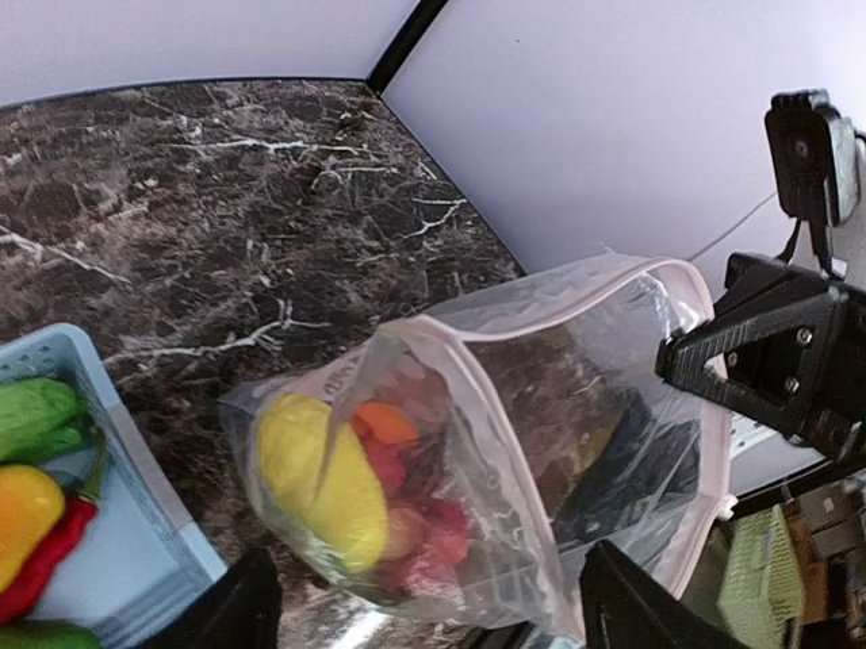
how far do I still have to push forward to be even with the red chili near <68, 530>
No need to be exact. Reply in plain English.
The remaining forward travel before the fingers are even with the red chili near <68, 530> is 3 in.
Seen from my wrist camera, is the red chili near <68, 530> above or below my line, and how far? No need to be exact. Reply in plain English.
On the wrist cam picture, the red chili near <68, 530> is away from where the fingers aim, vertically, by 5 in down.
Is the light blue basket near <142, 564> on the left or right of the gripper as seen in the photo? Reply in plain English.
Relative to the gripper, the light blue basket near <142, 564> is on the left.
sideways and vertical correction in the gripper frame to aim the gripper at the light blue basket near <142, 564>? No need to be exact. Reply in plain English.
In the tool frame, pointing the fingers straight at the light blue basket near <142, 564> calls for a shift of 8 in left and 6 in down.
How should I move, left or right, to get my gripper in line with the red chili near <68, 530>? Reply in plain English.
Compared with the jaws, the red chili near <68, 530> is off to the left.
